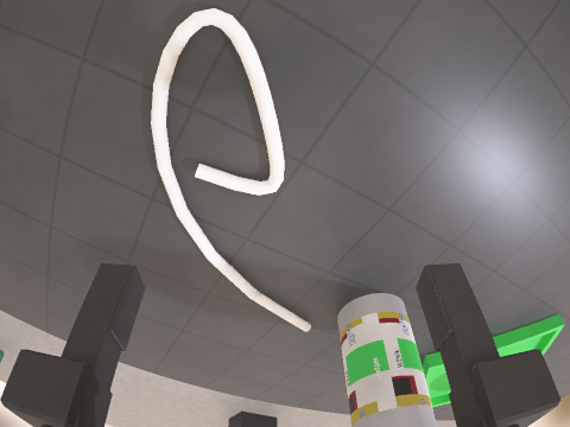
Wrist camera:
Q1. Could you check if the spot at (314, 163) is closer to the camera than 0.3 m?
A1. Yes.

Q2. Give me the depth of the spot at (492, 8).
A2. Its depth is about 10.7 cm.

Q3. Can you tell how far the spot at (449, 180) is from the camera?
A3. Roughly 16.0 cm from the viewpoint.

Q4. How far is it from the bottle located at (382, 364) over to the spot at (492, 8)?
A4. About 18.2 cm apart.

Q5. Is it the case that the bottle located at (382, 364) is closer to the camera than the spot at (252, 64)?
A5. No.

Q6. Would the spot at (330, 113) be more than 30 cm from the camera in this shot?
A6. No.

